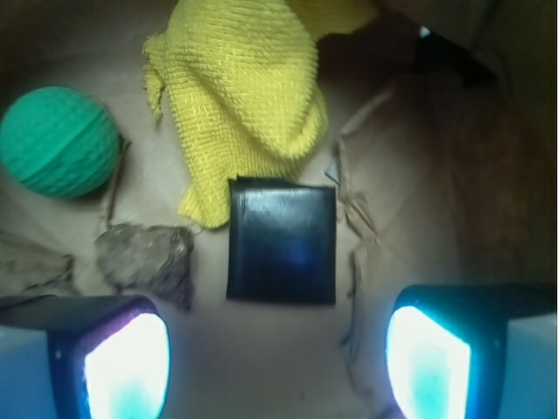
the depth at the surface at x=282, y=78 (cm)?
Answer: Estimated at 9.3 cm.
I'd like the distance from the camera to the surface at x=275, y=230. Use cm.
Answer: The camera is 10.6 cm from the surface at x=275, y=230.
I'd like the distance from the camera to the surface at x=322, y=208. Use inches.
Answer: It's about 4.3 in away.
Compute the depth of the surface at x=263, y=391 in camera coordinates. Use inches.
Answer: I'd estimate 4.8 in.
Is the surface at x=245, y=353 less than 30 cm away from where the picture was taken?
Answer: yes
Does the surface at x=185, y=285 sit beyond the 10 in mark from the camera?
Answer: no
